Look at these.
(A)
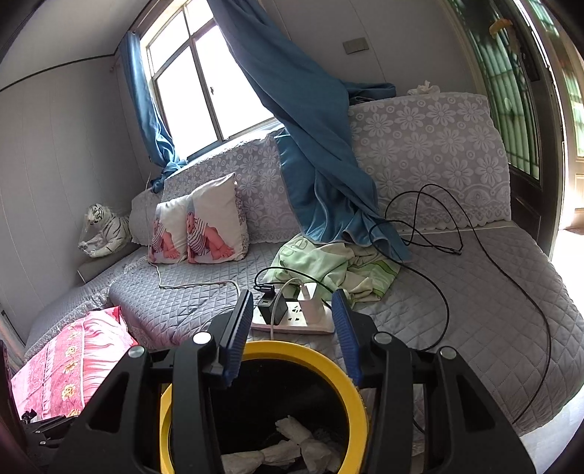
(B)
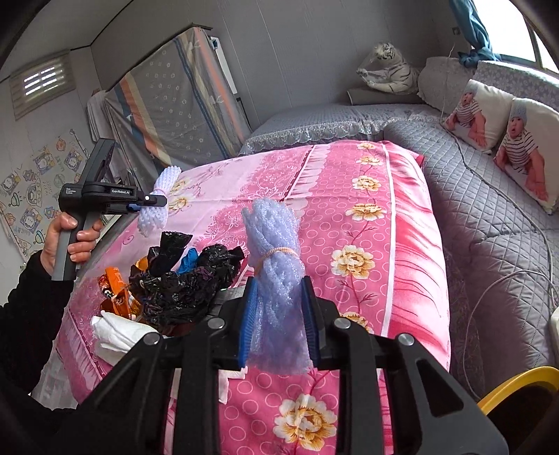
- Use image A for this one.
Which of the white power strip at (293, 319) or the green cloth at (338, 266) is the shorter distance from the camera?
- The white power strip.
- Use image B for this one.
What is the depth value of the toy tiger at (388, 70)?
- 1.373 metres.
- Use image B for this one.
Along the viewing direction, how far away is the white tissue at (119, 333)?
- 0.149 metres.
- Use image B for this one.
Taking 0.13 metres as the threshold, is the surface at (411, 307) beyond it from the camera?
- Yep.
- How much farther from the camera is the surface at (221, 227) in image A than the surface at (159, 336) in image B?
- 0.889 metres.
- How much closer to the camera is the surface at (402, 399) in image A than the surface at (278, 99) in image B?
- 1.965 metres.
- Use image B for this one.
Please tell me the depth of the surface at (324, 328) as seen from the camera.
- 0.076 metres.
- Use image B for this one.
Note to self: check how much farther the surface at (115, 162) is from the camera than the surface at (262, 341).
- 2.148 metres.
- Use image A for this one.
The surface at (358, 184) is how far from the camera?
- 0.632 metres.
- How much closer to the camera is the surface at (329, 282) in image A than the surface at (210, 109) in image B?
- 1.204 metres.
